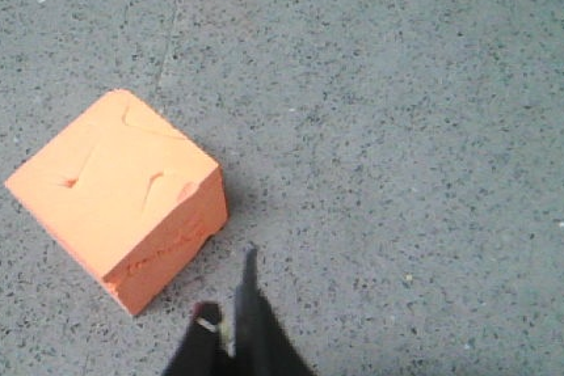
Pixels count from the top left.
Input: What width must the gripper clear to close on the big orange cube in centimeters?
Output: 7.9 cm
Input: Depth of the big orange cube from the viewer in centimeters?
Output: 25.0 cm
